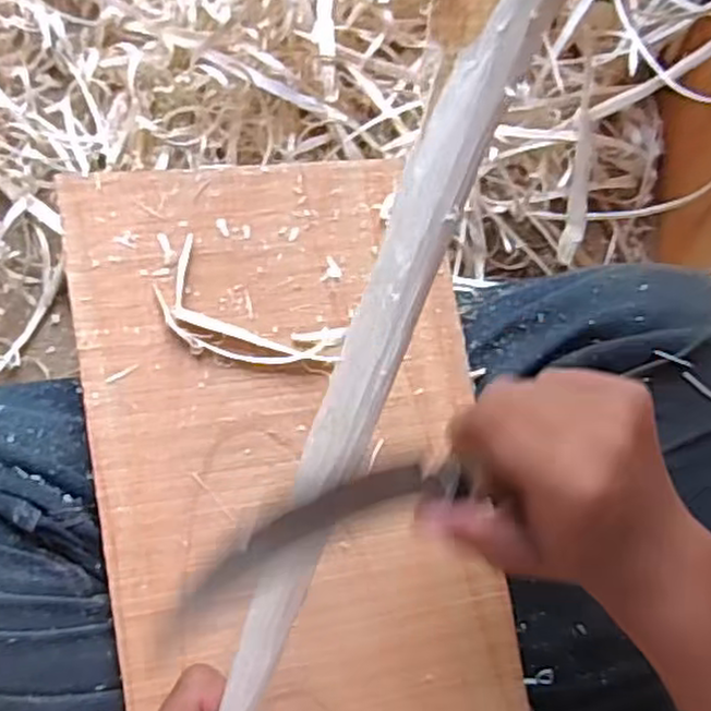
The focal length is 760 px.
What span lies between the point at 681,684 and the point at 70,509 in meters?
0.30

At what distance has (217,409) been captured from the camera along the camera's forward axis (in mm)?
393

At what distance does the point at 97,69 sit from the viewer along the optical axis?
1.872ft

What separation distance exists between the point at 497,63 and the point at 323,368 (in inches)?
8.76

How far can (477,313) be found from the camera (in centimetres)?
46.0

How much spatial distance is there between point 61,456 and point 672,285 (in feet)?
1.09

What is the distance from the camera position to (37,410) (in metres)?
0.41

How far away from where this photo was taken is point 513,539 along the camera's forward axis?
11.09 inches

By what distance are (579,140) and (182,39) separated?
0.917 feet

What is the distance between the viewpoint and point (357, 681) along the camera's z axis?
14.76 inches

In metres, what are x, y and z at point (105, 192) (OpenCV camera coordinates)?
(-0.127, -0.079, 0.408)

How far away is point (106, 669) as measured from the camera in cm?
37.1

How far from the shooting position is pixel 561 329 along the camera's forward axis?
42.3cm

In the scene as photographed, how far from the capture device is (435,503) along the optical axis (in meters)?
0.27

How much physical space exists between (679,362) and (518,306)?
0.317ft

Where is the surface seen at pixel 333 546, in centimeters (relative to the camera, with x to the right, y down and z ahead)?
(-1.2, 10.2, 38.8)

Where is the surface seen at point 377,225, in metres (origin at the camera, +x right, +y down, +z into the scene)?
(0.013, -0.068, 0.435)

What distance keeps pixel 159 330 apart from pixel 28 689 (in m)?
0.19
